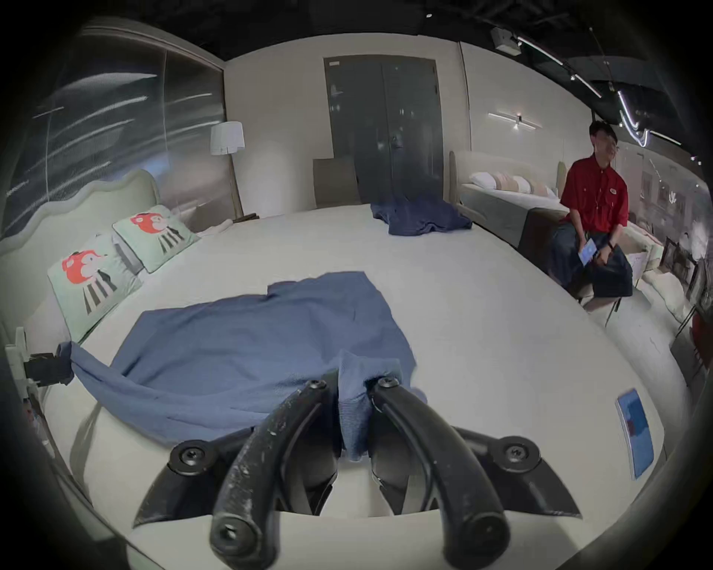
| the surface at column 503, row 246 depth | 0.544 metres |
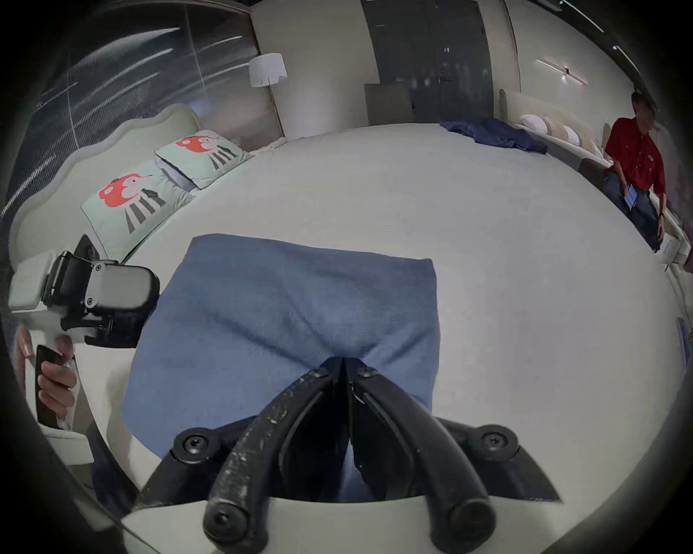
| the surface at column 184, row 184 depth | 0.761 metres |
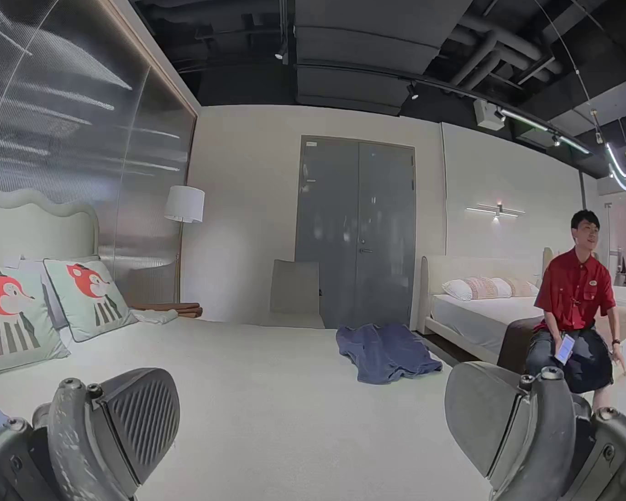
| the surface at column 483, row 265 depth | 2.807 metres |
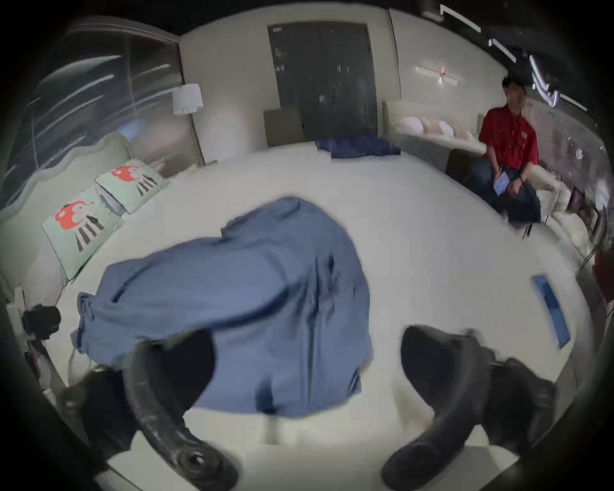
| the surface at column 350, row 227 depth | 0.308 metres |
